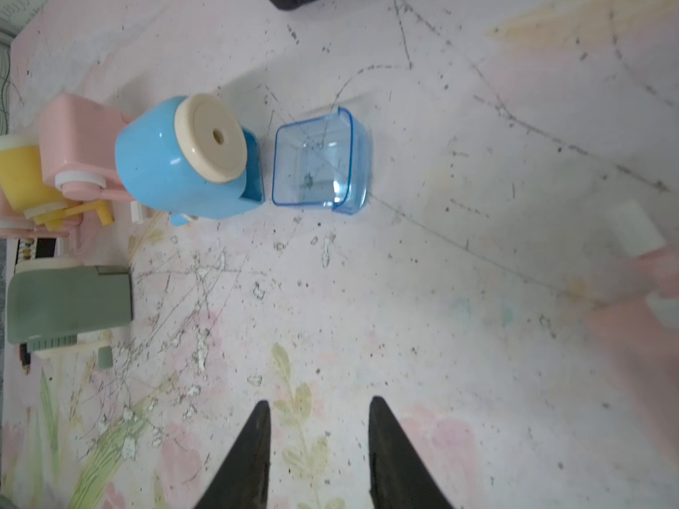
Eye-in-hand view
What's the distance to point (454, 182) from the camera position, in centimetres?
About 17.4 cm.
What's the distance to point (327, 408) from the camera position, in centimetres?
About 20.2 cm.
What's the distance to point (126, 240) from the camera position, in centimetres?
About 30.7 cm.
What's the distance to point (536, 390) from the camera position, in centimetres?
About 15.6 cm.
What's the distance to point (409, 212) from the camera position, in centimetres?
About 18.4 cm.
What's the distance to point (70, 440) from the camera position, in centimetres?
About 34.2 cm.
